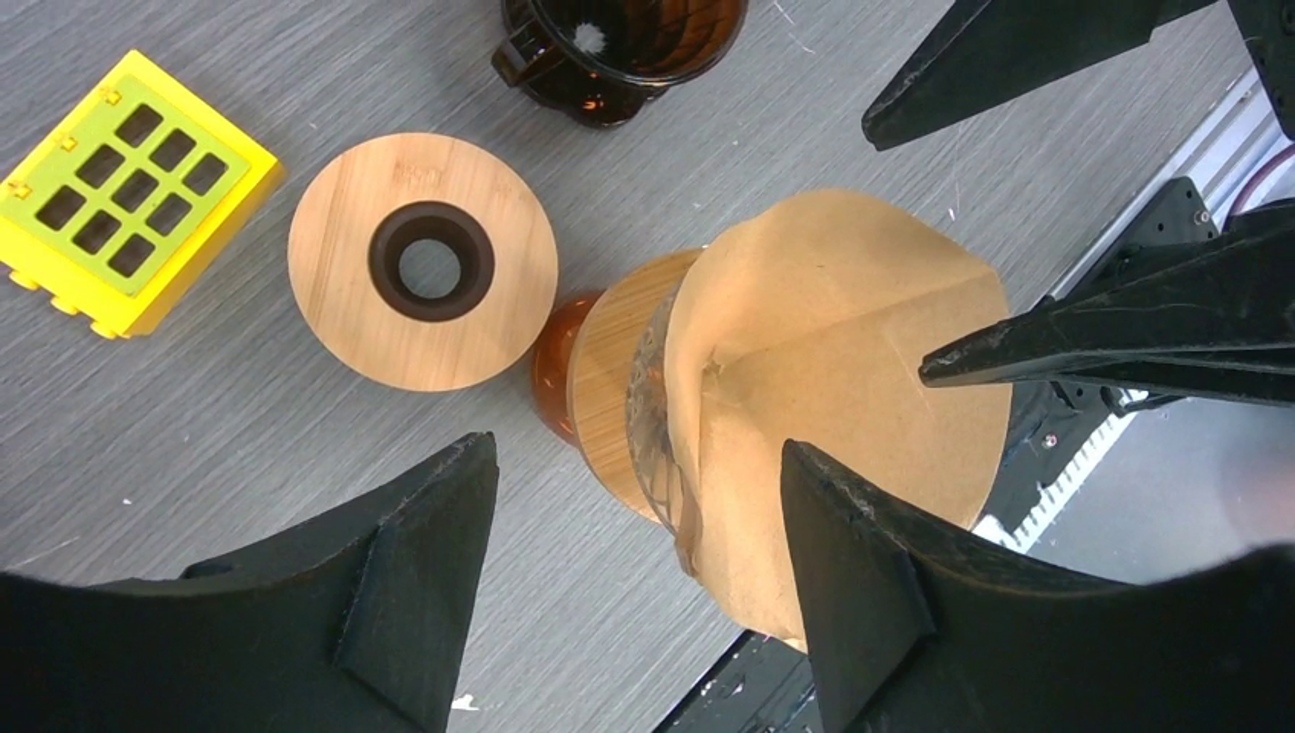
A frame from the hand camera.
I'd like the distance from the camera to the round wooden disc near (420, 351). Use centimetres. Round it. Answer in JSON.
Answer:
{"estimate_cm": 30}
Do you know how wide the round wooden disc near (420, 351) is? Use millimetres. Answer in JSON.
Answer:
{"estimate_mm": 118}
